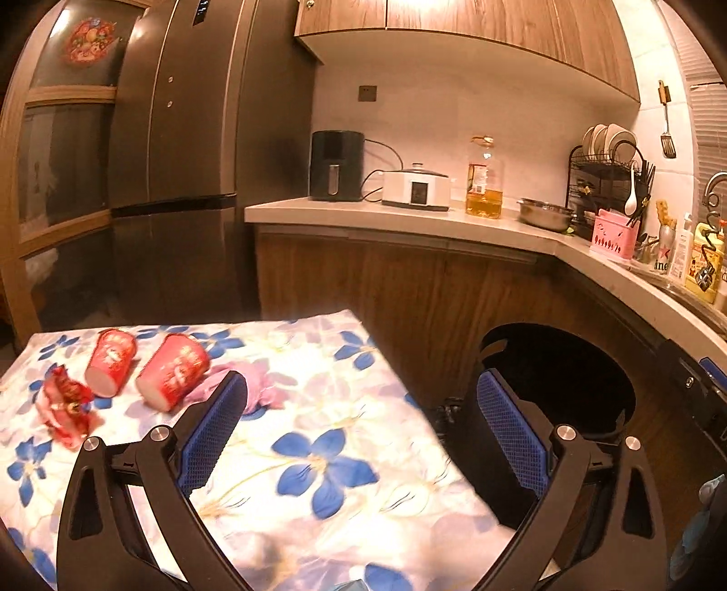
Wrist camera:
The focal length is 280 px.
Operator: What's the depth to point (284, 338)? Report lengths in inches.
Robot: About 17.7 in.
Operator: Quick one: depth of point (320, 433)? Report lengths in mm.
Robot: About 264 mm.
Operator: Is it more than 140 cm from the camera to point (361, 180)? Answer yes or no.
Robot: No.
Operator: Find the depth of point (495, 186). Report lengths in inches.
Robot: About 38.3 in.
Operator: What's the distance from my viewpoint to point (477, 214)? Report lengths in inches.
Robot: About 40.2 in.
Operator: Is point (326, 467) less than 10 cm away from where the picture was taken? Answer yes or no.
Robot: No.
